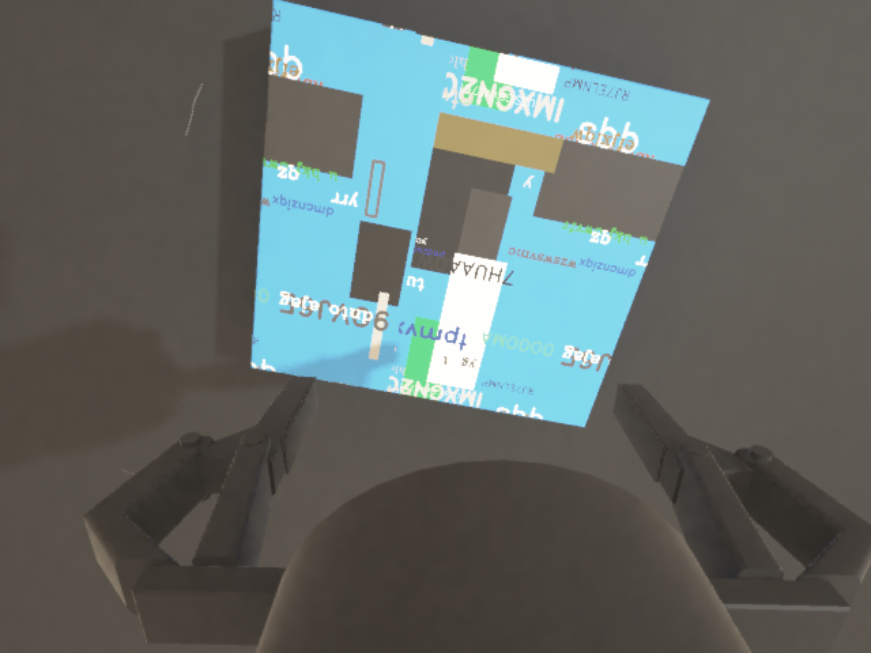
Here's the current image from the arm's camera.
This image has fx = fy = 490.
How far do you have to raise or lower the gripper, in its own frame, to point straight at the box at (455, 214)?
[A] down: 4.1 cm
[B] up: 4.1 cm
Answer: B
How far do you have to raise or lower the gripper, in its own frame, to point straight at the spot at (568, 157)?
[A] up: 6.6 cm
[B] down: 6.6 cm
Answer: A
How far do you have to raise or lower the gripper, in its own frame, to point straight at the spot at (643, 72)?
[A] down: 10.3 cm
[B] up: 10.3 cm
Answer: B
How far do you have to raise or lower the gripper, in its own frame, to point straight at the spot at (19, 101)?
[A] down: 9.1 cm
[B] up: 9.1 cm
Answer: B
